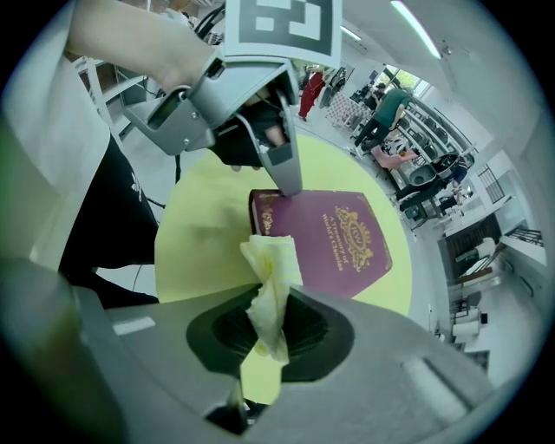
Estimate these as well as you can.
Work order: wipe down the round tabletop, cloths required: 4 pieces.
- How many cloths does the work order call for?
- The work order calls for 4 pieces.
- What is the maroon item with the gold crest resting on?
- A round yellow-green surface
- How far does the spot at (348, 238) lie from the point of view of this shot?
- 164 millimeters
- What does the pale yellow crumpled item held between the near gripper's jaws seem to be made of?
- It seems to be made of thin, soft cloth or tissue.
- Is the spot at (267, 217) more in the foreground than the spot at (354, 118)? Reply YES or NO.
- YES
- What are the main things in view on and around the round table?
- Maroon book-like item, pale yellow crumpled cloth or tissue, two grippers, a person's arm
